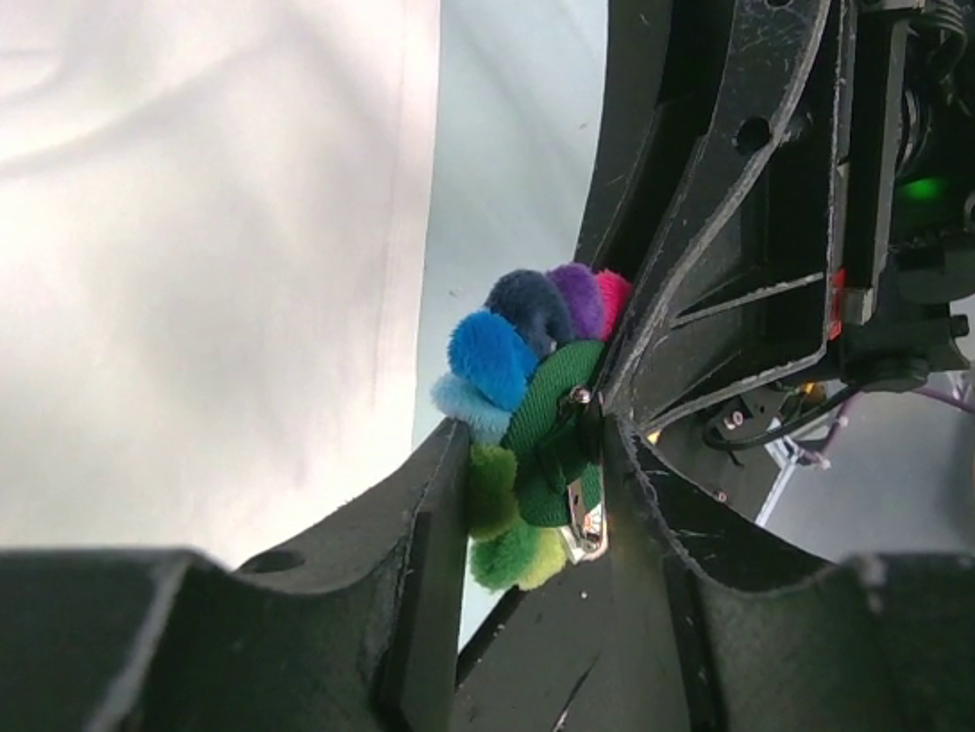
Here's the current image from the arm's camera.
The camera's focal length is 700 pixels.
| fingertips to the cloth seen at (204, 86) (centimetres) | 25.4 |
